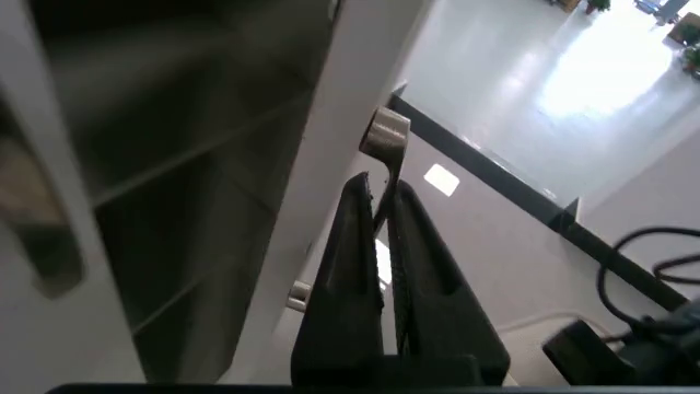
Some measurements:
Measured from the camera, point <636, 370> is 212 millimeters away.
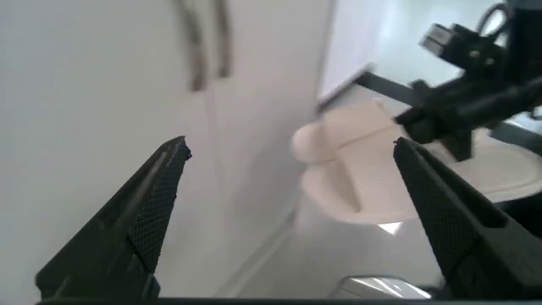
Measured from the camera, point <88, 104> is 267 millimeters away.
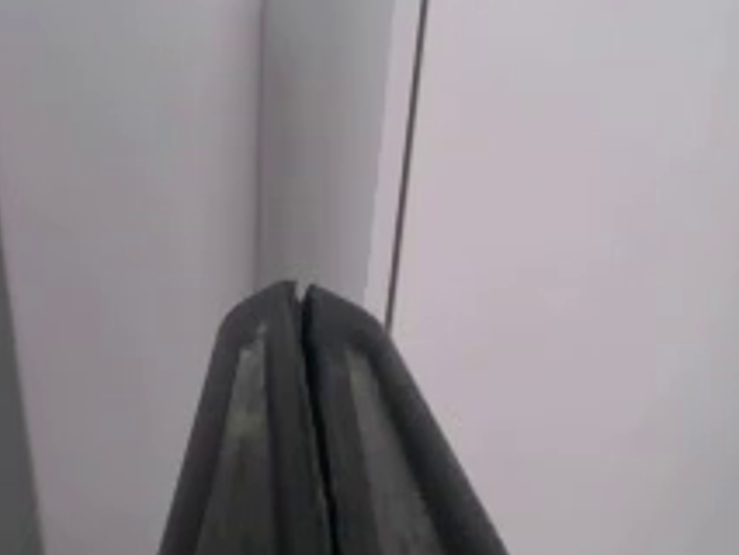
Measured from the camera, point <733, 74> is 472 millimeters away.
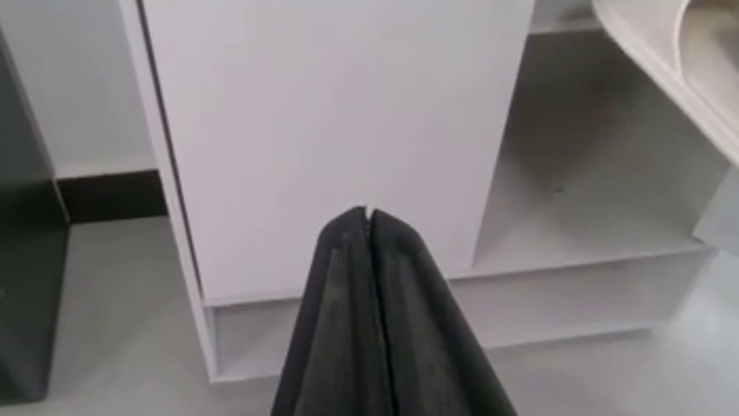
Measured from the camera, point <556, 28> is 609 millimeters away.
